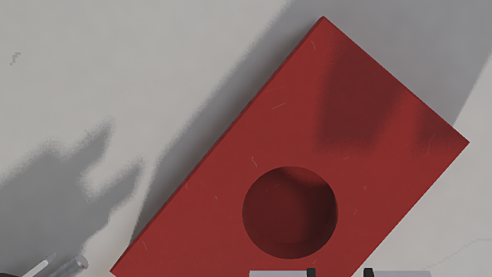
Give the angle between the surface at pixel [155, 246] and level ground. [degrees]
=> Approximately 0 degrees
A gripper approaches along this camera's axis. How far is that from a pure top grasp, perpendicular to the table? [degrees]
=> Approximately 10 degrees
